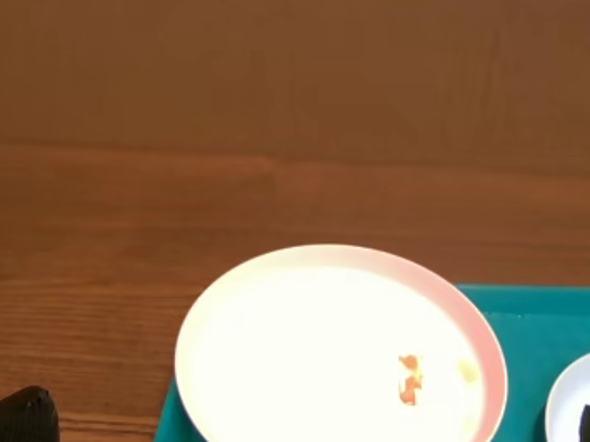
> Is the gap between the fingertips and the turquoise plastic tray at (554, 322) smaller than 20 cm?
Nope
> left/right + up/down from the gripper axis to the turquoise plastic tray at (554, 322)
16.7 cm to the right; 16.0 cm down
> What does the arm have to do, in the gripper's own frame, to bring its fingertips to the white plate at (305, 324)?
1.0 cm to the left; 14.0 cm down; 21.7 cm forward
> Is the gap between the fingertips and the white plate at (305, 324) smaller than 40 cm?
Yep
